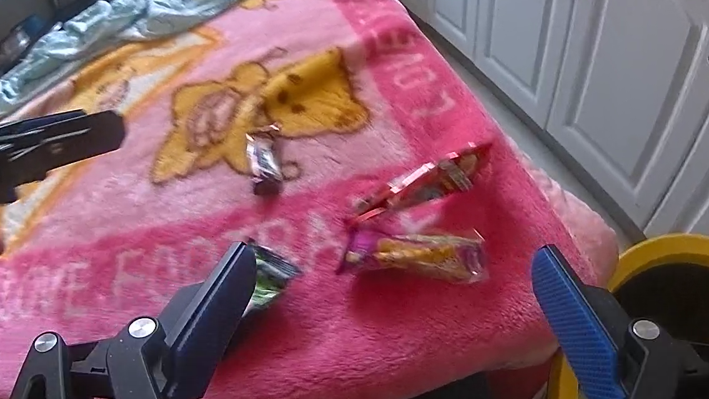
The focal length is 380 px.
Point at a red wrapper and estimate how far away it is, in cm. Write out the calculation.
Position in the image: (451, 174)
Opposite edges: (355, 215), (486, 159)
Size in the image = sqrt((486 - 355)^2 + (215 - 159)^2) = 142 px
Real size: about 9.3 cm
Distance from the camera = focal length * real size / size in the image = 380 * 9.3 / 142 = 24.9 cm
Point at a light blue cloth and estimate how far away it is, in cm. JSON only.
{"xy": [135, 17], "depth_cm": 54.7}
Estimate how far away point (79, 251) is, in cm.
22.5
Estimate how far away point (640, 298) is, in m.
0.29
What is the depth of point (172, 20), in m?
0.52
